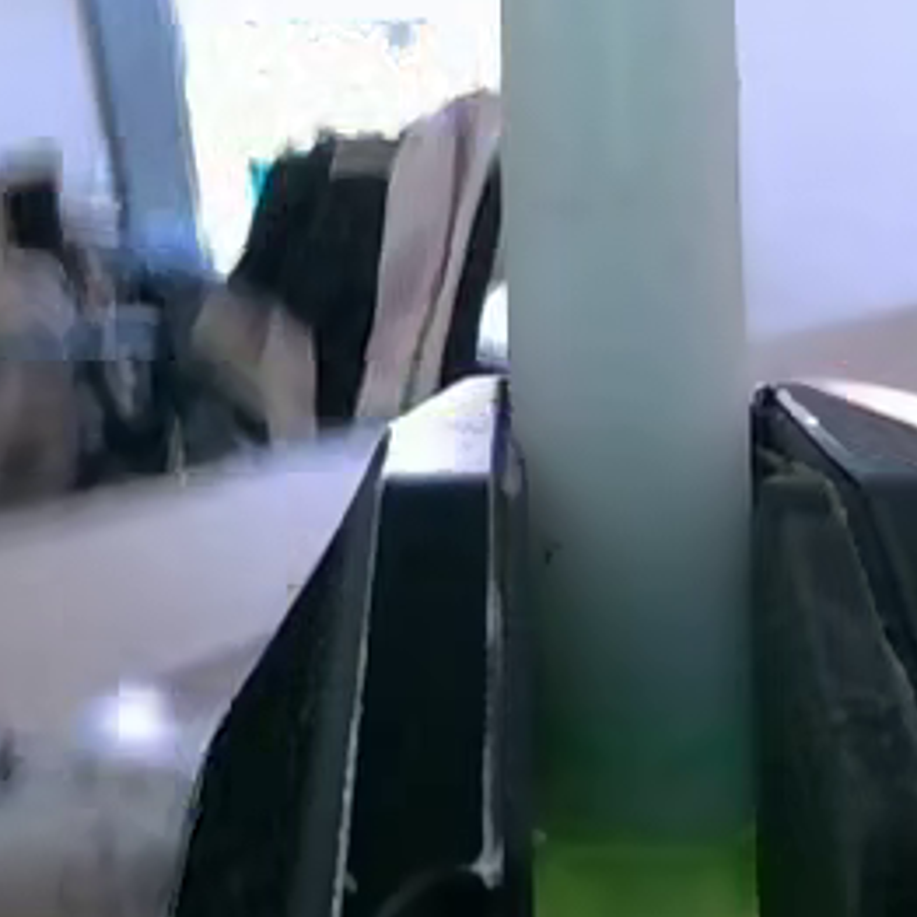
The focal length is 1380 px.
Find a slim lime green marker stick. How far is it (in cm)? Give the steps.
Pixel: (624, 232)
Opposite edges: (513, 353), (744, 346)
Size in pixels = sqrt((744 - 513)^2 + (353 - 346)^2) = 231 px
Physical size ≈ 1.4 cm
Distance = focal length * physical size / size in pixels = 1380 * 1.4 / 231 = 8.4 cm
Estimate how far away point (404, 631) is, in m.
0.066
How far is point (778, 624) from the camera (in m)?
0.075
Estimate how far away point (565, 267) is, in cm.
8.3
